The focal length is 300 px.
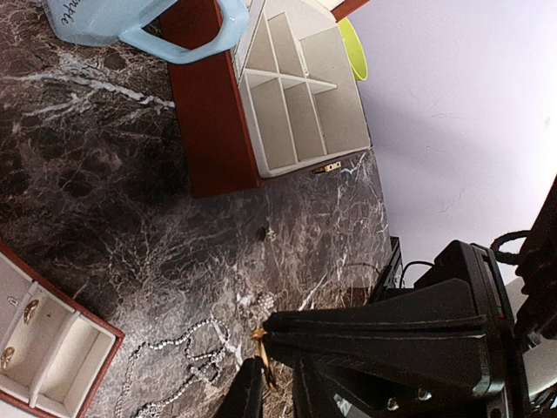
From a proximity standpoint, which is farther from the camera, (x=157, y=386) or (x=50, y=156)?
(x=157, y=386)

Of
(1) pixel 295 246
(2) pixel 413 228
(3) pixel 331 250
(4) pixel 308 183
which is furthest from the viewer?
(2) pixel 413 228

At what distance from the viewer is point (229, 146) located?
177 mm

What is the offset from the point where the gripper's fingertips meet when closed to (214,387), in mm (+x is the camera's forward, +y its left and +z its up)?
(107, 46, -82)

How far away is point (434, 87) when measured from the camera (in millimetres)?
531

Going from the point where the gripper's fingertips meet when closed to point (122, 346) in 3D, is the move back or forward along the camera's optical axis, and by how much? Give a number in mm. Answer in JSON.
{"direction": "forward", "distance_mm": 56}

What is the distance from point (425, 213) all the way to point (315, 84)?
47.4 centimetres

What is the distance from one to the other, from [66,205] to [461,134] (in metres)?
0.667

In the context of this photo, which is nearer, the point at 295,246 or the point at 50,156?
the point at 50,156

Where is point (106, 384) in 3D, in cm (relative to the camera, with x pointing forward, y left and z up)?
(13.5, 9.6, -10.1)

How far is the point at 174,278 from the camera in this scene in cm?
18.6

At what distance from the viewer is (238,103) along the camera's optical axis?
16.6 centimetres

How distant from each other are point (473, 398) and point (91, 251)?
186mm

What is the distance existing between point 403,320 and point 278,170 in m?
0.120

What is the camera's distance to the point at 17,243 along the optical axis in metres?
0.109

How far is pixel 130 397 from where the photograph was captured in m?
0.145

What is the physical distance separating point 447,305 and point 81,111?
202mm

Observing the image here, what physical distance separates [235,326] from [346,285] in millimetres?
227

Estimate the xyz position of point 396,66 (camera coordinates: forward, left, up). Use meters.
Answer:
(0.561, -0.273, 0.312)

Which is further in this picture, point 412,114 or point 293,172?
point 412,114

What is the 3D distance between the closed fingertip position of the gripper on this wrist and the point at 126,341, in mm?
109

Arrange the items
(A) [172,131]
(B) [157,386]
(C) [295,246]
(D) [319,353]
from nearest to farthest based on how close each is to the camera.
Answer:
(D) [319,353] → (B) [157,386] → (A) [172,131] → (C) [295,246]

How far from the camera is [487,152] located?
0.509m

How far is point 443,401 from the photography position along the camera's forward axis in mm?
78

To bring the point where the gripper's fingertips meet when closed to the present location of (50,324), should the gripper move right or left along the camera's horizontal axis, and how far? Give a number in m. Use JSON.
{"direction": "left", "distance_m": 0.116}

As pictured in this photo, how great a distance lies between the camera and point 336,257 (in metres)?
0.384

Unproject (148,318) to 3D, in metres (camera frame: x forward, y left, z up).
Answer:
(0.166, 0.076, -0.067)
